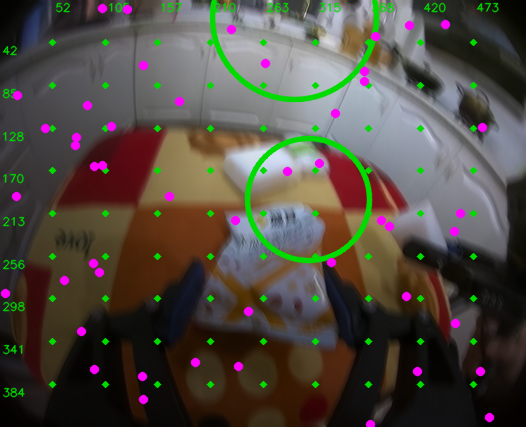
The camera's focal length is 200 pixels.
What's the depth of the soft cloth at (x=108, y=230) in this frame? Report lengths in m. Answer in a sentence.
That's 0.164m.
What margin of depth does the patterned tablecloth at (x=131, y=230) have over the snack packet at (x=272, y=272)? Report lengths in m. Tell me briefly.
About 0.070m.
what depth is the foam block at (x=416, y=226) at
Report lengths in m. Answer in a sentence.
The camera is 0.127m from the foam block at (x=416, y=226).
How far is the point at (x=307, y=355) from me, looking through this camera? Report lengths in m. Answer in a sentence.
It's roughly 0.135m from the lens.
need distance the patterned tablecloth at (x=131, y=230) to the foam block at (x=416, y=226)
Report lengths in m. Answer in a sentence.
It comes to 0.257m.
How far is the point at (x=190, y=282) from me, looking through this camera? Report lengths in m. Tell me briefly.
About 0.092m.
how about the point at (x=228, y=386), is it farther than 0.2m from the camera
No
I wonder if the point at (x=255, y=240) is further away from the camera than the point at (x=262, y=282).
Yes
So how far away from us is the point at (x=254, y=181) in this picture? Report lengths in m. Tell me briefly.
Maybe 0.211m.
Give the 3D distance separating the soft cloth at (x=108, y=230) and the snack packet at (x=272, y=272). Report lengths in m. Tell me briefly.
approx 0.173m
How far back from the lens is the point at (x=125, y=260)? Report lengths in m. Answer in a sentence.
Its depth is about 0.152m.
